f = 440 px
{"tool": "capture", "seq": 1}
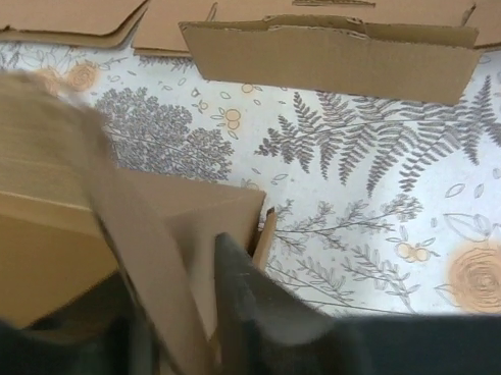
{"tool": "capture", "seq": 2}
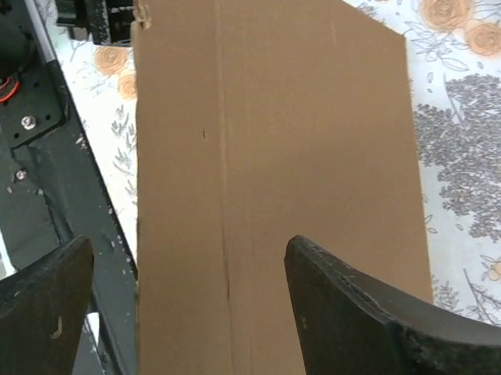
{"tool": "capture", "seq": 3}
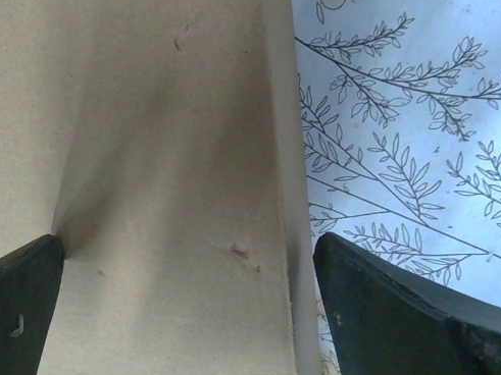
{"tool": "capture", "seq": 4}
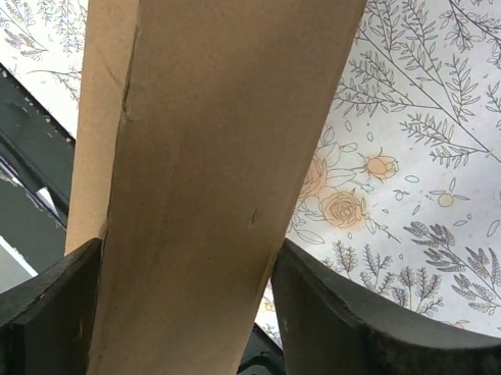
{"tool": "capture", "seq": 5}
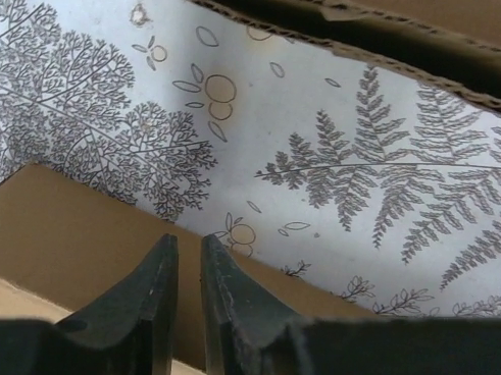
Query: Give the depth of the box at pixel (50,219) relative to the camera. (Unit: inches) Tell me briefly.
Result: Approximately 6.1 in.
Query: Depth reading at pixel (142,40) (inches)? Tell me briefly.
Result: Approximately 5.8 in.
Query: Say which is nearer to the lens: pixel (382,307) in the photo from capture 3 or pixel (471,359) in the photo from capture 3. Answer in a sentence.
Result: It looks like pixel (471,359) in the photo from capture 3 is nearer.
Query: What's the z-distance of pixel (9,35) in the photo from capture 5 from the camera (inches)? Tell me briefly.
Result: Close to 6.0 in.
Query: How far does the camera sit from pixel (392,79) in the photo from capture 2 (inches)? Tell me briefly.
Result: About 12.4 in.
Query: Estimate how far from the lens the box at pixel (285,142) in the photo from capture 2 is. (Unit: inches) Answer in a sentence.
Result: It's roughly 8.2 in from the lens.
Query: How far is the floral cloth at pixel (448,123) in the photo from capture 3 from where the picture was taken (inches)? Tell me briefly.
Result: Roughly 6.6 in from the viewpoint.
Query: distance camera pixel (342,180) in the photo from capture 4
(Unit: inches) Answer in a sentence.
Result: I'd say 12.3 in.
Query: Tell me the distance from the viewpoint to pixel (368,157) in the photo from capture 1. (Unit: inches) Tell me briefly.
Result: Roughly 12.2 in.
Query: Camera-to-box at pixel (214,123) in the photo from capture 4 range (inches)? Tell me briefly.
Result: Close to 4.7 in.
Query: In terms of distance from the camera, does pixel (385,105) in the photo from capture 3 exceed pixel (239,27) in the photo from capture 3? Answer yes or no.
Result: yes
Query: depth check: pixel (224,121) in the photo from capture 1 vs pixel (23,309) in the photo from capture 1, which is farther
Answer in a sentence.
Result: Pixel (224,121) in the photo from capture 1 is the more distant one.
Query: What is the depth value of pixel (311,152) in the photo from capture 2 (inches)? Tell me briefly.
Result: 8.9 in from the camera.
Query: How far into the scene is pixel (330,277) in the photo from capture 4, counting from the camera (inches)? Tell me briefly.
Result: Maybe 4.1 in.
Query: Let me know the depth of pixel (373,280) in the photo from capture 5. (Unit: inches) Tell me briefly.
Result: Somewhere near 7.1 in.
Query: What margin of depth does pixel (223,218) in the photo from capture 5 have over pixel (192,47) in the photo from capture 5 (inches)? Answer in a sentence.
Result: Depth difference is 1.2 in.
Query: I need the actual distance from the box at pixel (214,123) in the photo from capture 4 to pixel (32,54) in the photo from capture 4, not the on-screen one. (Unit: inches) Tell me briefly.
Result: Close to 10.4 in.
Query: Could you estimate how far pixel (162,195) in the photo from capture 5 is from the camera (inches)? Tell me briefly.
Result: 6.9 in or so.
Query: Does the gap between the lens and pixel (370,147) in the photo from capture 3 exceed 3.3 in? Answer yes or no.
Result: yes
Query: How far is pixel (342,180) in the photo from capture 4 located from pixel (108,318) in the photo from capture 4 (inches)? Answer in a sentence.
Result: The distance is about 8.5 in.
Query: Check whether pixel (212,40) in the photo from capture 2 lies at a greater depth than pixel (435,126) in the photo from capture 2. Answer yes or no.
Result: no
